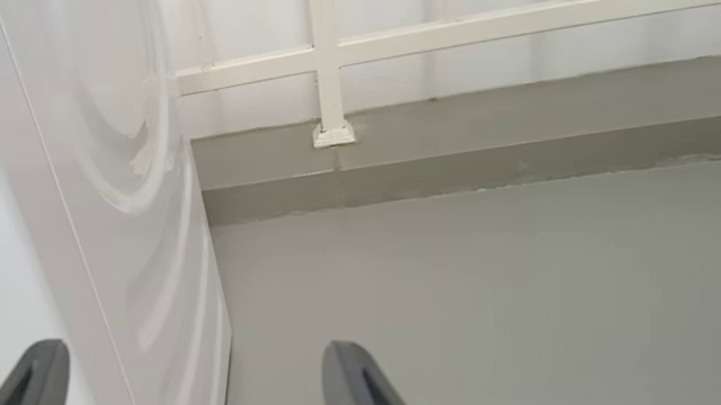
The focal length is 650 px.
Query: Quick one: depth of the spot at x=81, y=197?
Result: approximately 349 millimeters
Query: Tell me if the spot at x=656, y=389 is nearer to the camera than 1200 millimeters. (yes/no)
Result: yes
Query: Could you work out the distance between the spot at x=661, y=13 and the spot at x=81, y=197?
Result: approximately 1130 millimeters
